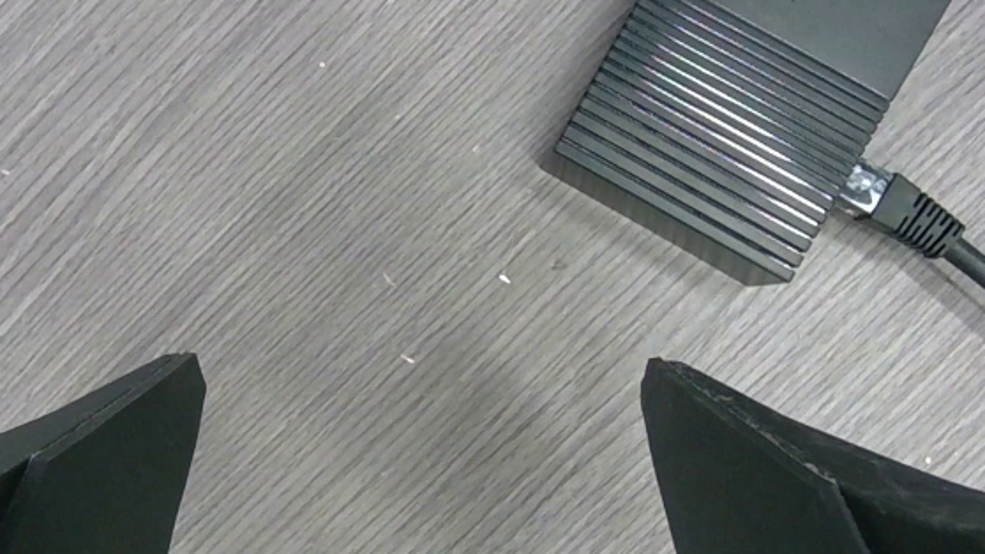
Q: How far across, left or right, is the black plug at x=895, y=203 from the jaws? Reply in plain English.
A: For the black plug at x=895, y=203: 4.6 inches right.
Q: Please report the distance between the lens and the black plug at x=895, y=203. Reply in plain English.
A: Roughly 7.4 inches from the viewpoint.
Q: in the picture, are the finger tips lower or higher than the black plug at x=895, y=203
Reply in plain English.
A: The finger tips are lower in the picture.
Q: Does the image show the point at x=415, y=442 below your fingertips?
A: Yes.
